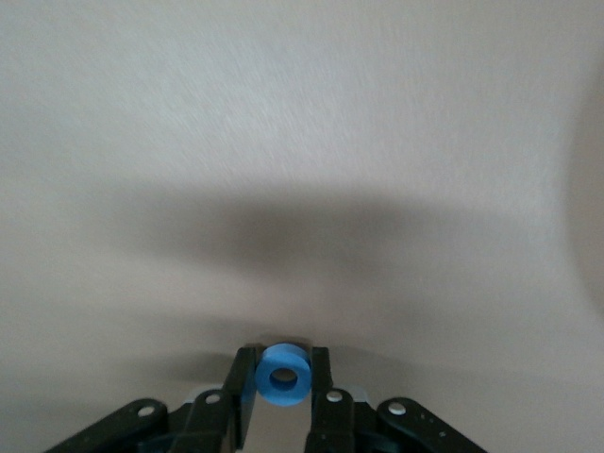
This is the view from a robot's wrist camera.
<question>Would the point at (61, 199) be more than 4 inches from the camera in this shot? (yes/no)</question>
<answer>Yes.</answer>
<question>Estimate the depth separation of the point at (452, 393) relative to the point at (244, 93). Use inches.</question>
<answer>1.0 inches.</answer>
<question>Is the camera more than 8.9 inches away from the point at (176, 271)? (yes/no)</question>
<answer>No.</answer>
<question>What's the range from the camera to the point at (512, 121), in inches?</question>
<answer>5.9 inches.</answer>
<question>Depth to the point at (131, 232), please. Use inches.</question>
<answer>5.9 inches.</answer>
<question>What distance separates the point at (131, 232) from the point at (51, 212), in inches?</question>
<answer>1.3 inches.</answer>
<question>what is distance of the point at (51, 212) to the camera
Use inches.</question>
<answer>5.8 inches.</answer>
